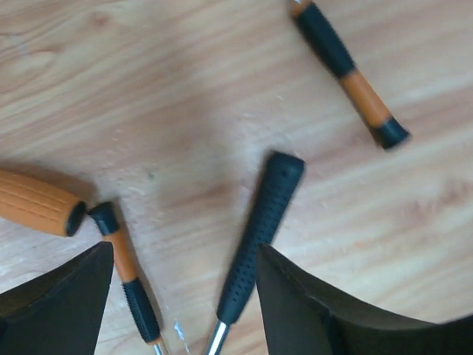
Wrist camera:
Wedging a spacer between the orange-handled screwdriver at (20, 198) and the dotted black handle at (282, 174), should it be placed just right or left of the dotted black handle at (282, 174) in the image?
left
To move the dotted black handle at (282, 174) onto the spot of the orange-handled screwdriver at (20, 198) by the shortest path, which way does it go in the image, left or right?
left
